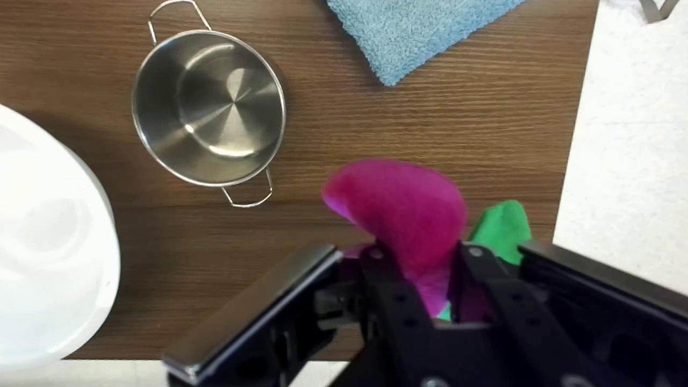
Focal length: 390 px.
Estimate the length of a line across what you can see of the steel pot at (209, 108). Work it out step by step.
Actual span ≈ 10.4 cm
Edges: (133, 87), (285, 117)
Apparent span = √((285 − 133)² + (117 − 87)²) = 155 px
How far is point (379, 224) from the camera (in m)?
0.15
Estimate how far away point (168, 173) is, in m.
0.32
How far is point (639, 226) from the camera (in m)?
1.18
